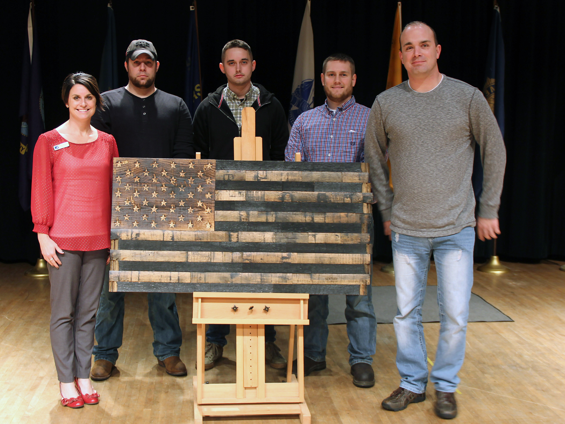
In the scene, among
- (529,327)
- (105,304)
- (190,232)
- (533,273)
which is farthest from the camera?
(533,273)

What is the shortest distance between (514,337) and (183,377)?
2.04m

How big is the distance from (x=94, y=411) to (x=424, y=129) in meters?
1.86

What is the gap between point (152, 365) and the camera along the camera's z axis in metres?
2.95

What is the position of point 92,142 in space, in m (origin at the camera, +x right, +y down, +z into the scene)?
(-0.82, -0.30, 2.36)

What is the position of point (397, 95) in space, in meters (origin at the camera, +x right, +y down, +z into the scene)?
(0.49, -0.50, 2.40)

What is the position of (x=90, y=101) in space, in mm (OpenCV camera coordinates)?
(-812, -468, 2325)

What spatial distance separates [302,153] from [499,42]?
3233 mm

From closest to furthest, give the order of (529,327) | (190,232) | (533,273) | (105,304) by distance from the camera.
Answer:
1. (190,232)
2. (105,304)
3. (529,327)
4. (533,273)

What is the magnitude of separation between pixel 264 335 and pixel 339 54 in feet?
4.74

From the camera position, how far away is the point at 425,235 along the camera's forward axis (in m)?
2.35

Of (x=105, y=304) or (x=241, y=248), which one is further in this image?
(x=105, y=304)

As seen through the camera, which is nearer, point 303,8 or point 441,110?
point 441,110

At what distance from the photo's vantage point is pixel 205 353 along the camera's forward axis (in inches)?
116

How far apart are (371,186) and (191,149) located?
95 cm

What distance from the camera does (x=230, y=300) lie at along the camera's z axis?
2.20 meters

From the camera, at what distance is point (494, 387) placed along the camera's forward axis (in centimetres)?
272

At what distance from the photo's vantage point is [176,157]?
9.04ft

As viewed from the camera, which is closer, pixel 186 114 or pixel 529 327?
pixel 186 114

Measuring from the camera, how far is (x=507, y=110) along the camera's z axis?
5.60 metres

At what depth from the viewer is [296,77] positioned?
16.7 ft

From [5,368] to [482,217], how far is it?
2.46 m

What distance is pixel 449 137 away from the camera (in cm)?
230
